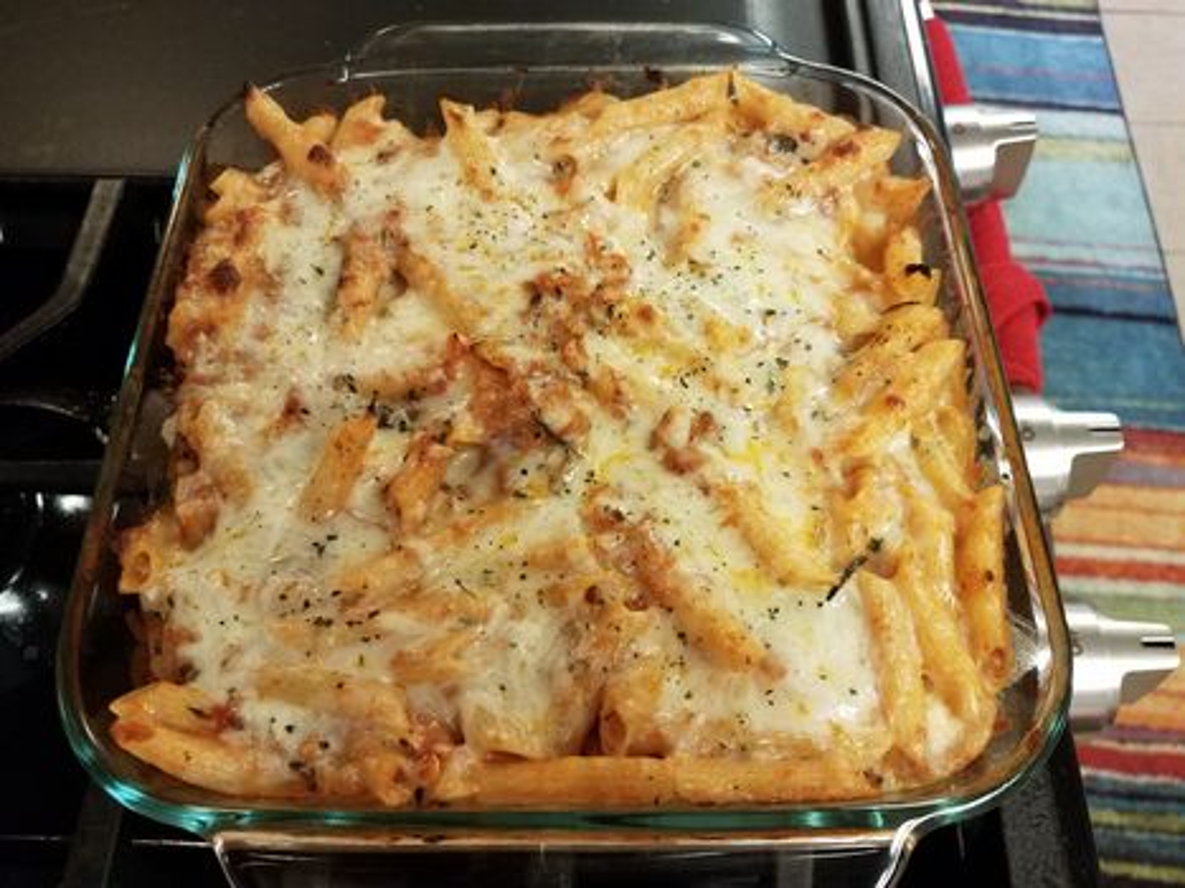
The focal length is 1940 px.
The distance between the camera and the glass dish rim at (577,823) comes out to 414 millimetres.
In this image, the depth of the penne pasta tube at (985,584) is roughly 461 millimetres.
The segment joining the spot at (668,445) and the baked pasta casserole dish at (569,468) has a length of 25 millimetres.
In camera coordinates, the baked pasta casserole dish at (569,468) has a depth of 476 millimetres.
For the spot at (498,219) versus the spot at (884,8), closer to the camera is the spot at (498,219).
Ranking the spot at (668,445) and the glass dish handle at (554,44) by depth, the farther comes out as the glass dish handle at (554,44).
The camera sees the spot at (381,526) at a depth of 474 millimetres.
The spot at (884,8) and the glass dish handle at (554,44) are 108 millimetres apart.
